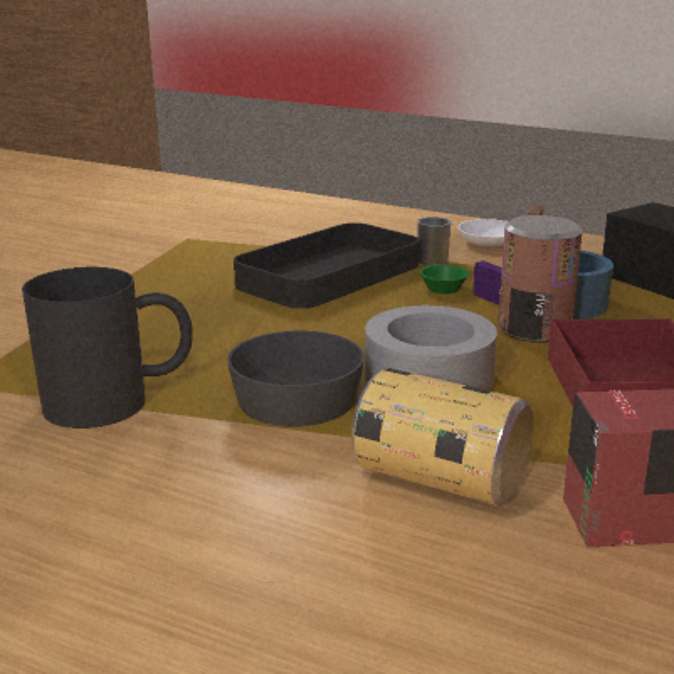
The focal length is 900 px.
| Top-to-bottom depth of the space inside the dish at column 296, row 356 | 31 mm |
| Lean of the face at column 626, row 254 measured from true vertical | 0° |
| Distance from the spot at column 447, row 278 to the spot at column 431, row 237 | 71 mm |
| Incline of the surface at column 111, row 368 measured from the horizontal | 90° |
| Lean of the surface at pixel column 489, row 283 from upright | 0° |
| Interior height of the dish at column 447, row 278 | 16 mm |
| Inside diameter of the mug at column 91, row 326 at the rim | 78 mm |
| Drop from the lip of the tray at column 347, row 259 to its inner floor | 29 mm |
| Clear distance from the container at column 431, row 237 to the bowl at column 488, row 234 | 47 mm |
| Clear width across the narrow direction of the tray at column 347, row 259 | 113 mm |
